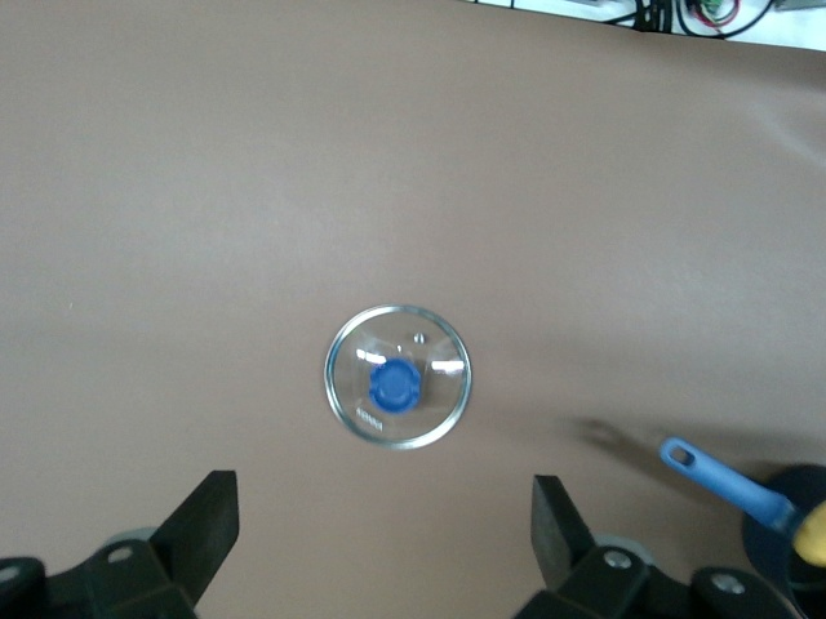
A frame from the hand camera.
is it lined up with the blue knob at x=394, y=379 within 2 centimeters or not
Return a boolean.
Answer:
False
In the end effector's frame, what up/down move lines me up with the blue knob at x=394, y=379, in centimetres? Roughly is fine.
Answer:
Down by 4 centimeters
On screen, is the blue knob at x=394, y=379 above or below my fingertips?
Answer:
Above
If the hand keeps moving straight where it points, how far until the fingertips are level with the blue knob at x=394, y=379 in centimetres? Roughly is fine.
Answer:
38 centimeters
